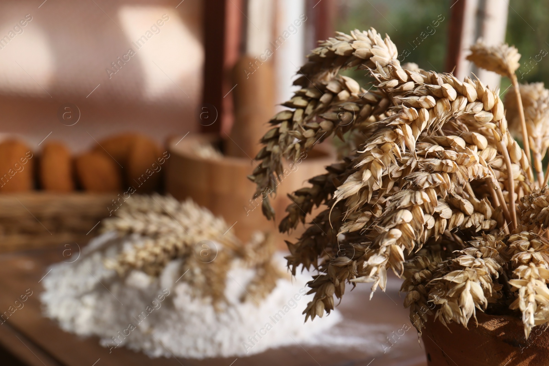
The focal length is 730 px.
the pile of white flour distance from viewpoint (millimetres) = 537
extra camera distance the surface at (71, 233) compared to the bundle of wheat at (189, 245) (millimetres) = 164
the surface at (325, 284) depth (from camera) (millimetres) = 368
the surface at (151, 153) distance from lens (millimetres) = 758
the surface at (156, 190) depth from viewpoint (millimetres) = 773
